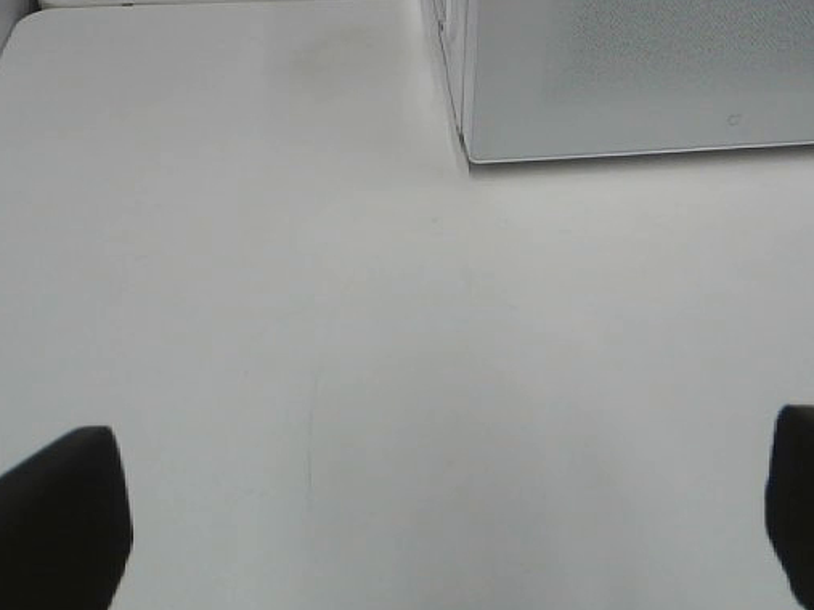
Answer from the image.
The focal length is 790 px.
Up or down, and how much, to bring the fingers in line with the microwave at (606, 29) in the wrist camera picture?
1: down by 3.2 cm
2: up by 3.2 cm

2

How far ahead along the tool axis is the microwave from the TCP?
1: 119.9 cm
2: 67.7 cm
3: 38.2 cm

3

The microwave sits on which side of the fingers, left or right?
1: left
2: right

2

